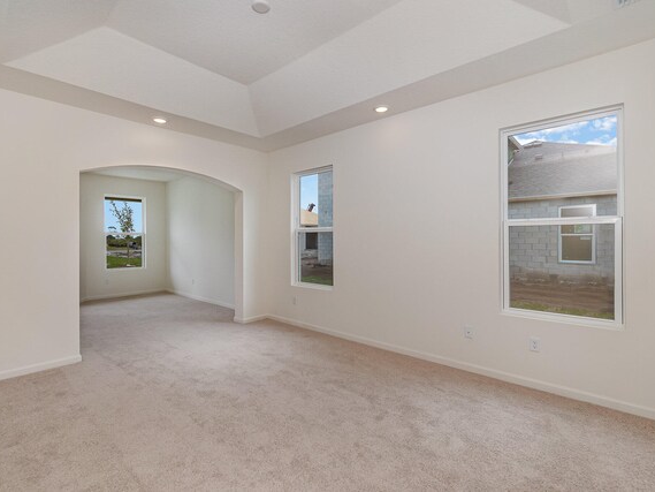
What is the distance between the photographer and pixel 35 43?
2.73 meters

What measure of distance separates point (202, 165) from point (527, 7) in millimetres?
3986

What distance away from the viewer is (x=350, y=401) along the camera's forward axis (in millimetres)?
2710

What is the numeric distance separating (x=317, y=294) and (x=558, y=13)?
3792 mm

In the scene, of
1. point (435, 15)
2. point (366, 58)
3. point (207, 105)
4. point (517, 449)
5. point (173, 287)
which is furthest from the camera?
point (173, 287)

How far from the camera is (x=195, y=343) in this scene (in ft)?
14.0

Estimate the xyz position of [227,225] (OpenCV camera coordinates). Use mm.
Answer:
(-1985, -413, 6809)

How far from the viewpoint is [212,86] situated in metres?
3.82

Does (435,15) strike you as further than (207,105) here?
No

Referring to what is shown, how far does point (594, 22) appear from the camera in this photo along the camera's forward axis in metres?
2.16

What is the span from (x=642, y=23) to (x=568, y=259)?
1.72m

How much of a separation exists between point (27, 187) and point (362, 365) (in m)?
3.74

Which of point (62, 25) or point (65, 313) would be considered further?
point (65, 313)

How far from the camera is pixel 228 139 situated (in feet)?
15.8

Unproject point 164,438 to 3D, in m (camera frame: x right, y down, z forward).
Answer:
(-1.06, 1.25, 2.24)

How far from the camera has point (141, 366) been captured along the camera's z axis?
11.5ft

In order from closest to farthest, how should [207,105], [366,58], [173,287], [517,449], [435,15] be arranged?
[517,449], [435,15], [366,58], [207,105], [173,287]

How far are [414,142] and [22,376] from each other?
14.8 feet

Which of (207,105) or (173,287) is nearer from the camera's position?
(207,105)

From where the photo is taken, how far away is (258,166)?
17.8 feet

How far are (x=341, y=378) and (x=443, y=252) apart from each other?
160 cm

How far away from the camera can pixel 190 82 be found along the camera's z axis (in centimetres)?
365

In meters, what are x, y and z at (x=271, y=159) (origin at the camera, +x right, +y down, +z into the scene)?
(-0.90, -1.39, 5.49)
